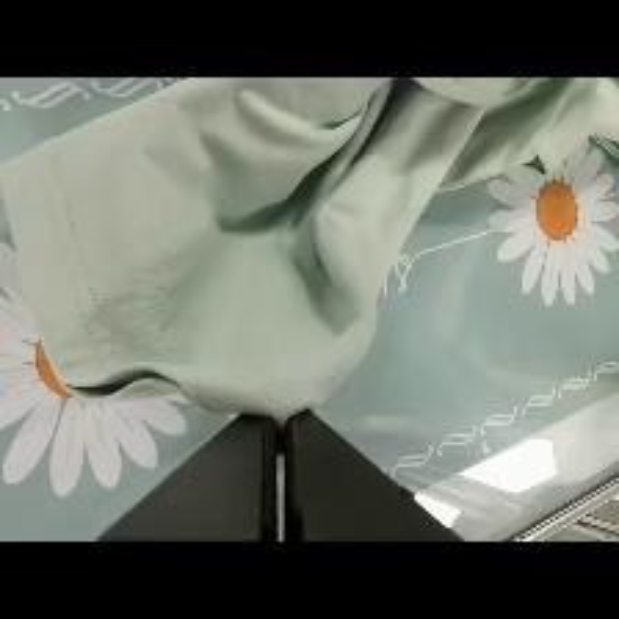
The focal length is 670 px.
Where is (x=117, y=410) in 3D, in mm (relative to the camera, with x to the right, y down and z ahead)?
(-78, 41, 303)

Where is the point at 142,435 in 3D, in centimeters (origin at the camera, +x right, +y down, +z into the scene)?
(-6.8, 5.3, 30.8)

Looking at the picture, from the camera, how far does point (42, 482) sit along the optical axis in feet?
0.947

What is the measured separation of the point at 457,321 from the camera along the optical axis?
0.394 m

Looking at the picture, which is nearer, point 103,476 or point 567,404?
point 103,476

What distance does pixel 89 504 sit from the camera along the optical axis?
0.297 meters

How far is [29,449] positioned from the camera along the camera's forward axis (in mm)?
286

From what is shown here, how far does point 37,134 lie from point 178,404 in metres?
0.136

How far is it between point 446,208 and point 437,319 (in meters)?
0.066

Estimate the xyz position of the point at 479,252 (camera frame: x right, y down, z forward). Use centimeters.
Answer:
(11.6, -4.1, 40.2)

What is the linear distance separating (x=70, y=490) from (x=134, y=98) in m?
0.180

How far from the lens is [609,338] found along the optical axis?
1.491 ft

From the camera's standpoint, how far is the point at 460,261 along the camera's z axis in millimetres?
395

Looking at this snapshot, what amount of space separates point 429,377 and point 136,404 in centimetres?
17.1

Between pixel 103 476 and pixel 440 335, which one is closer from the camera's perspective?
pixel 103 476

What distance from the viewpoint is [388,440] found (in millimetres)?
371

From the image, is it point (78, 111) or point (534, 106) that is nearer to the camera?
point (78, 111)

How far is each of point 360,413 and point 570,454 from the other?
0.547ft

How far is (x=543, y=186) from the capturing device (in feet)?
1.402

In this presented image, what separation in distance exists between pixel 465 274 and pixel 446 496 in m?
0.131

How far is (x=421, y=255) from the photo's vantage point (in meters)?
0.383
